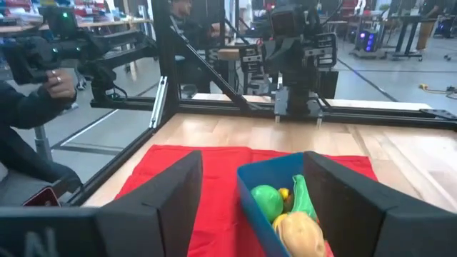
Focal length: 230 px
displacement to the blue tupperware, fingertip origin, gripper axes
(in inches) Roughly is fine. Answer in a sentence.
Measured from the fingertips in the gripper frame, the blue tupperware lies 2 inches right, 5 inches down and 8 inches forward.
